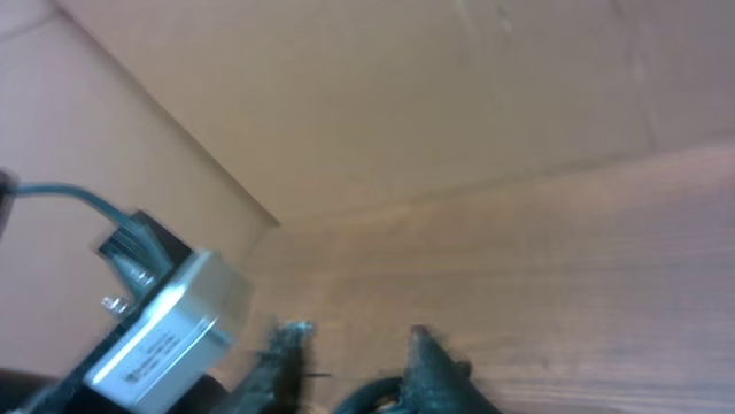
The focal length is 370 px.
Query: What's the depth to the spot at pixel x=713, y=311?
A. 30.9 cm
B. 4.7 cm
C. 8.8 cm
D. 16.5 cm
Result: A. 30.9 cm
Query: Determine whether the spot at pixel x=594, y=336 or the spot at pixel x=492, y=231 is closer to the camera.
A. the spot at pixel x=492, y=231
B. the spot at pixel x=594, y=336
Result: B. the spot at pixel x=594, y=336
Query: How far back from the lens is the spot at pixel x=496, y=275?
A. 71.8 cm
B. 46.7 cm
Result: B. 46.7 cm
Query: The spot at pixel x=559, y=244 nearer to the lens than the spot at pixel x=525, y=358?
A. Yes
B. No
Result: B. No
